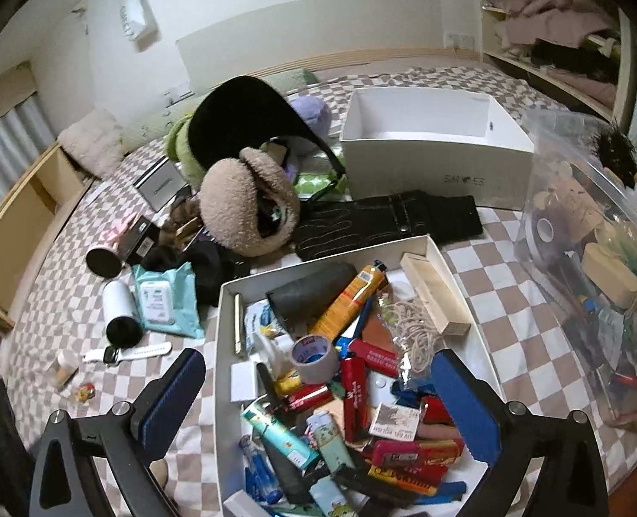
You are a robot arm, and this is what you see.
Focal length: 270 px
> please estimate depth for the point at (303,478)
The camera is 179 mm from the point at (303,478).
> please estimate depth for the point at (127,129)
The camera is 934 mm from the point at (127,129).
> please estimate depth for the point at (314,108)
The camera is 418 mm from the point at (314,108).
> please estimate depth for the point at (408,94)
The camera is 475 mm from the point at (408,94).
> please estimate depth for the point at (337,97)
The camera is 768 mm from the point at (337,97).
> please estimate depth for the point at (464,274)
The camera is 311 mm from the point at (464,274).
